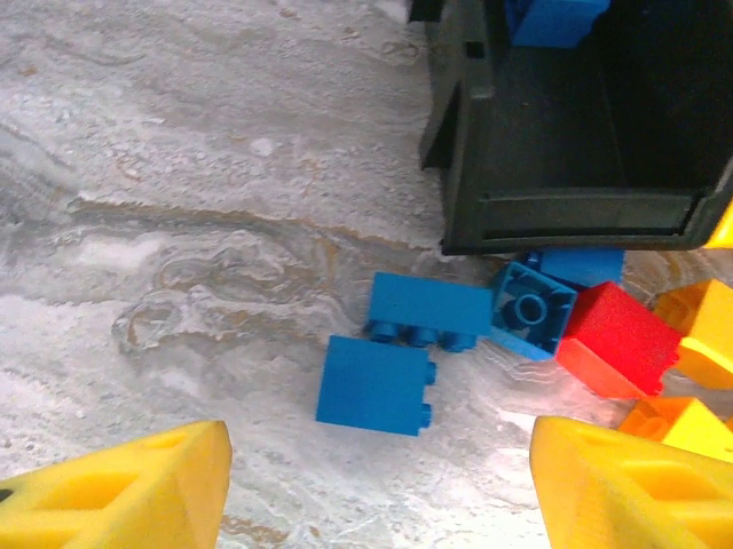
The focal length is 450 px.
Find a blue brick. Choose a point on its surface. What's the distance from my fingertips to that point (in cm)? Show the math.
Where the fingertips would meet: pixel (378, 444), depth: about 9.3 cm
Blue brick: pixel (372, 386), depth: about 16.6 cm
Ahead = object depth - fingertip depth = 16.6 - 9.3 = 7.3 cm
Right of the fingertips: about -0.1 cm
Down from the fingertips: about 0.6 cm
Straight-line distance = sqrt(ahead^2 + right^2 + down^2) = sqrt(7.3^2 + (-0.1)^2 + 0.6^2) = 7.3 cm
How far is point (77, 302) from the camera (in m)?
0.192
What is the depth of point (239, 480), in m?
0.181
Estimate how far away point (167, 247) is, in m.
0.203
